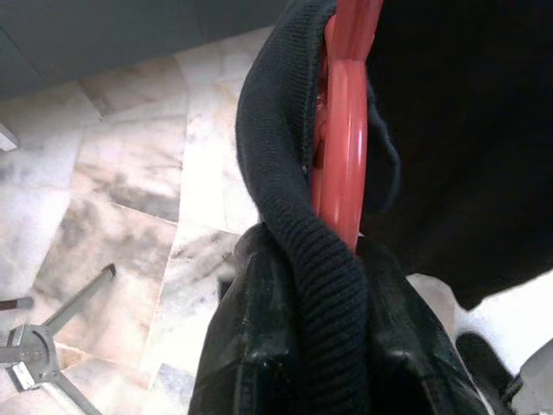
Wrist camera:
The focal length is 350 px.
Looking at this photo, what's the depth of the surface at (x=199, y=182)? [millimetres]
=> 900
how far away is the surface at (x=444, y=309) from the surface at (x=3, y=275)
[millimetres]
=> 1011
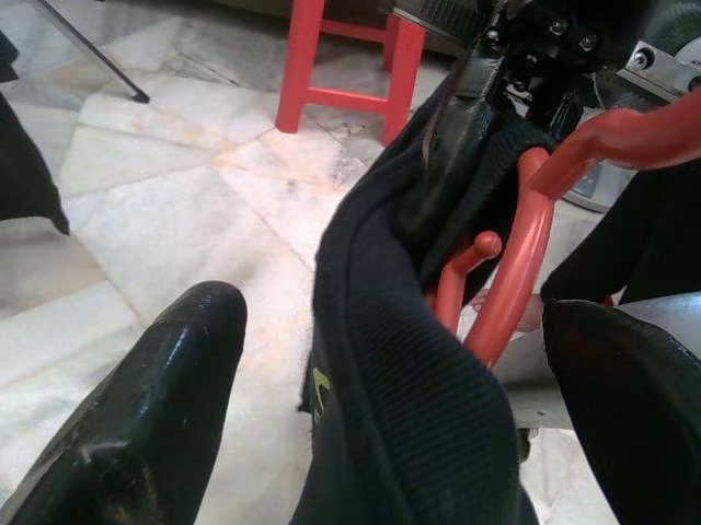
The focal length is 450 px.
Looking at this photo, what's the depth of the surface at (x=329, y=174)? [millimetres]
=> 1084
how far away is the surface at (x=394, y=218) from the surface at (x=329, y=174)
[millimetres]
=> 980
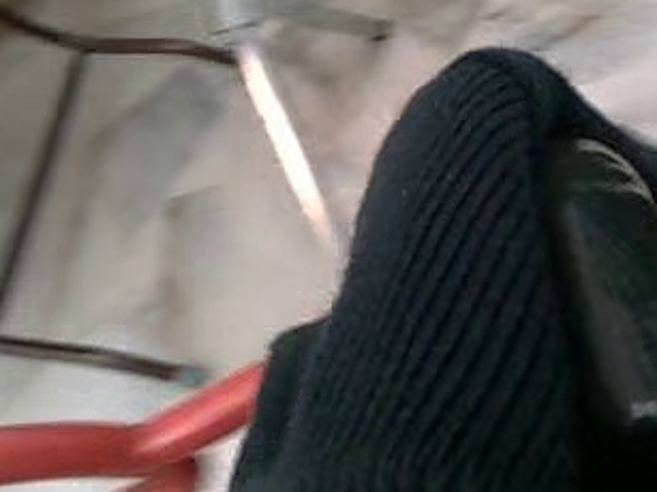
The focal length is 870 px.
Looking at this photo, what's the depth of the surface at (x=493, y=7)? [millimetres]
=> 1040
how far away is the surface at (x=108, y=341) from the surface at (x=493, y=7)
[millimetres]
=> 614
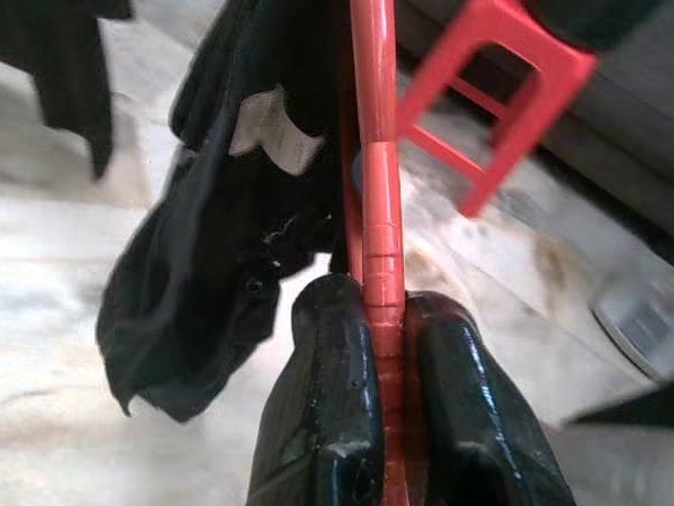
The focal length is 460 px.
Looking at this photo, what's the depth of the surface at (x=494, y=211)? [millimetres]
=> 1213
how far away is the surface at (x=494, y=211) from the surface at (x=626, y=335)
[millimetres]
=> 436
